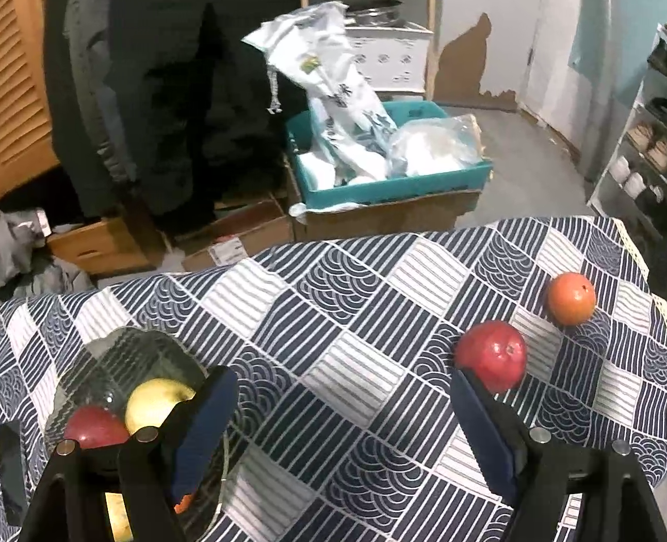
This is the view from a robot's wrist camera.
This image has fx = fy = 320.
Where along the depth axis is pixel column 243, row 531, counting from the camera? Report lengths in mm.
Approximately 193 mm.
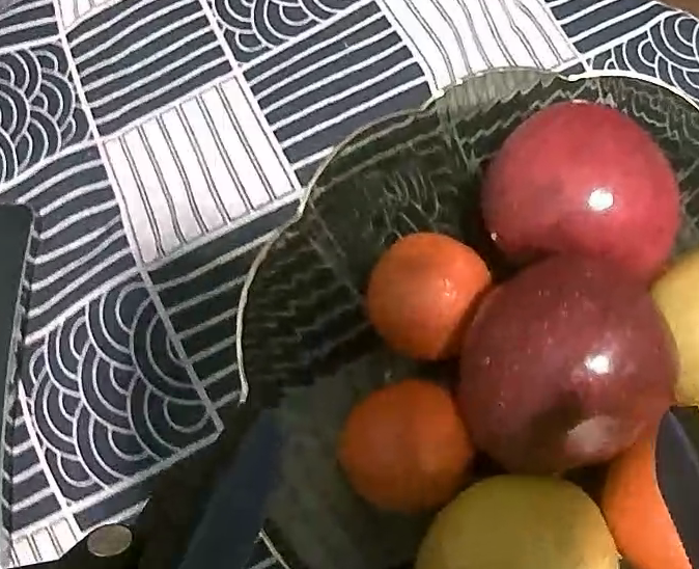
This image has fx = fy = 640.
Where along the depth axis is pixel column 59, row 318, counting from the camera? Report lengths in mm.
Approximately 247 mm.
